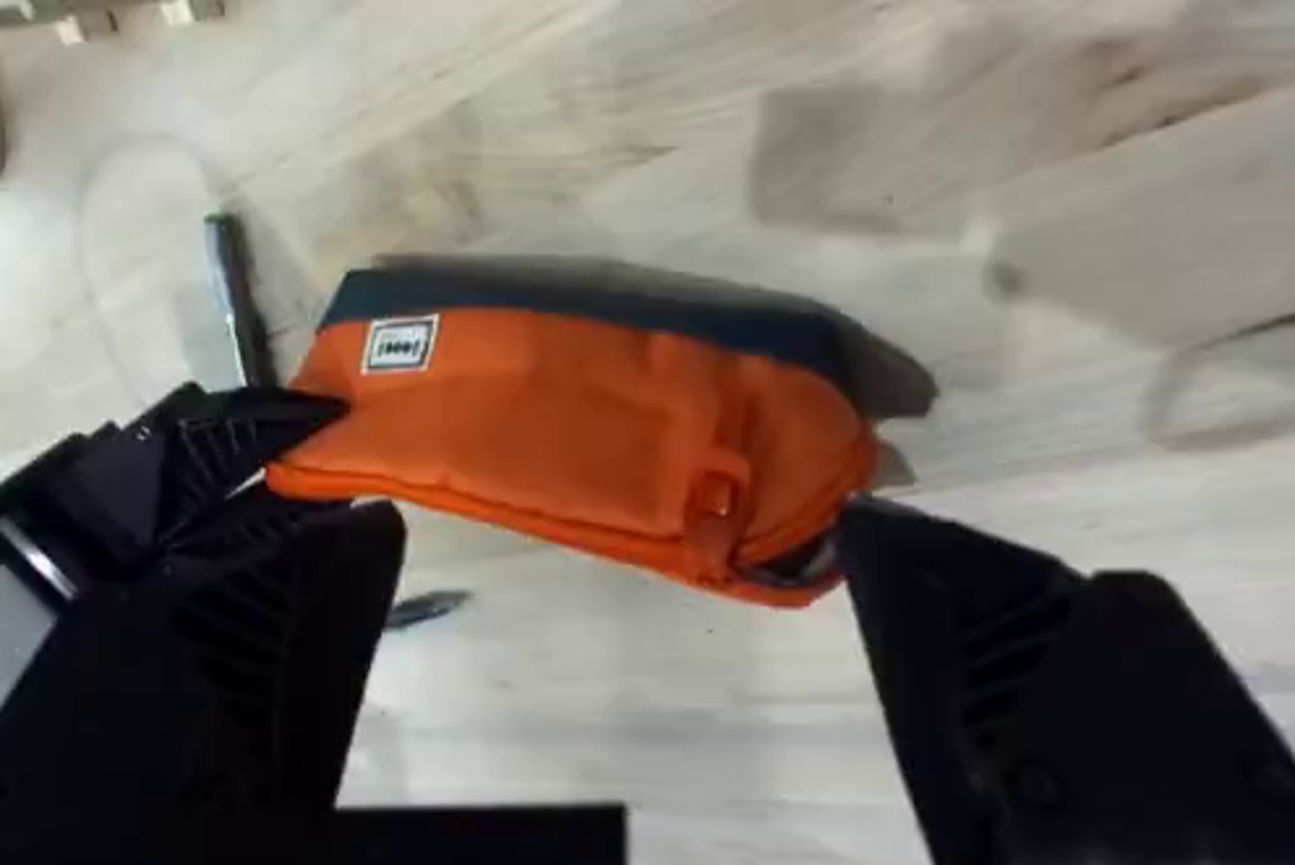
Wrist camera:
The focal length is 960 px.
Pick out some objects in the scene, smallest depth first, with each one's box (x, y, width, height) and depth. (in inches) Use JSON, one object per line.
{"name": "orange pencil case", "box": [266, 269, 614, 337], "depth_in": 10.6}
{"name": "black pen", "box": [206, 214, 73, 173], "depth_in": 16.8}

